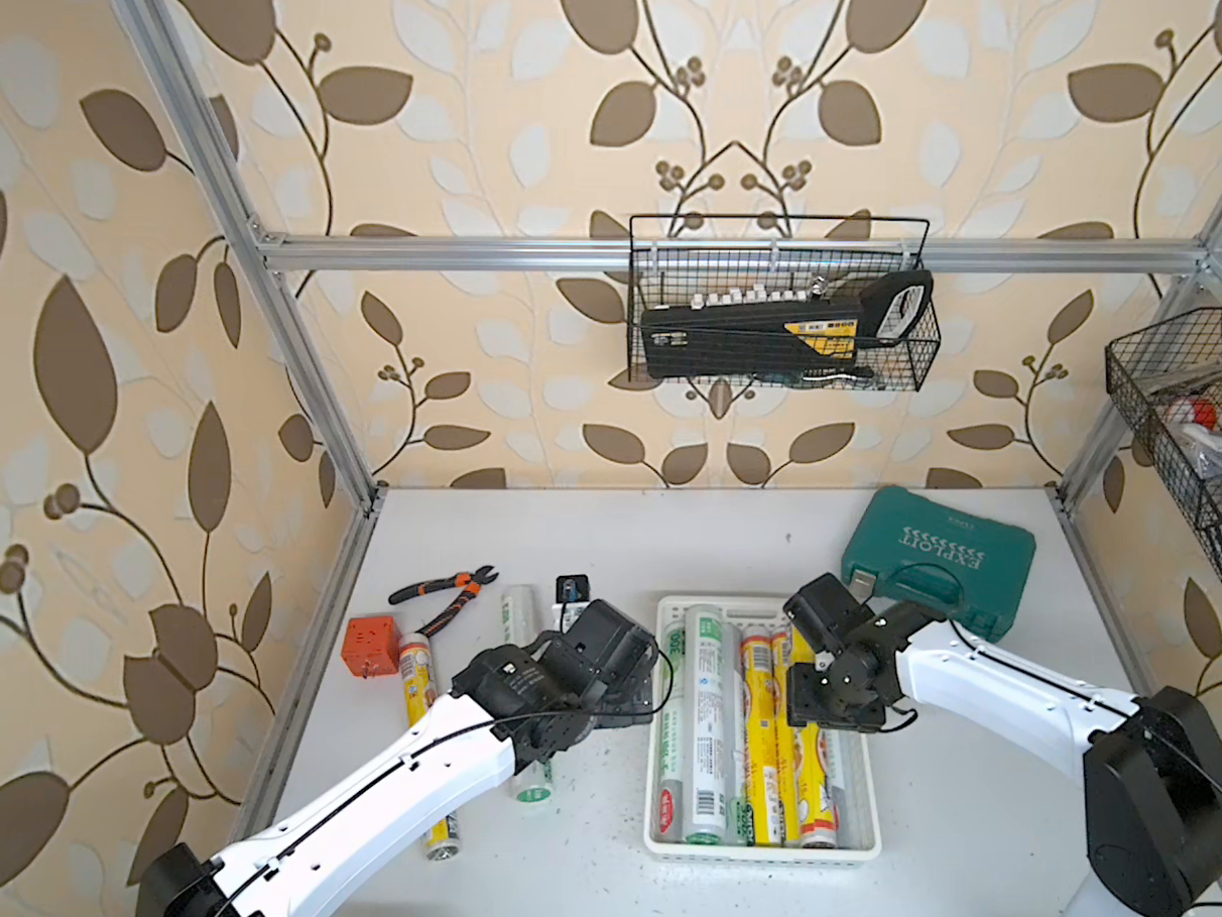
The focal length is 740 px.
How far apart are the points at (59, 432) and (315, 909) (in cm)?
52.8
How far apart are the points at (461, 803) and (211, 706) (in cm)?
55.8
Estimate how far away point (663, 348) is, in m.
0.857
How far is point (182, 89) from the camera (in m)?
0.787
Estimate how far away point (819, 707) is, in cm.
80.4
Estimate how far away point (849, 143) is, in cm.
85.2
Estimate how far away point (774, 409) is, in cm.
113.8
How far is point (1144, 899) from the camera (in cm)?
48.2
